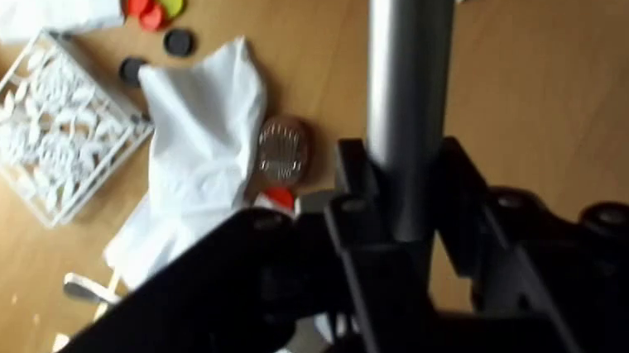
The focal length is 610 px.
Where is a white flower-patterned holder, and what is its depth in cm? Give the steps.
Position in the image: (60, 128)
Endpoints: (3, 78), (105, 180)
Size in the image = √((105 - 3)² + (180 - 78)²) = 144 px
Actual size ≈ 15.7 cm
Depth = focal length × actual size / size in the image = 610 × 15.7 / 144 = 66.5 cm
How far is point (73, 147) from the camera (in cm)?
63.2
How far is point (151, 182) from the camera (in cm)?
61.8
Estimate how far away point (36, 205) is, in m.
0.651
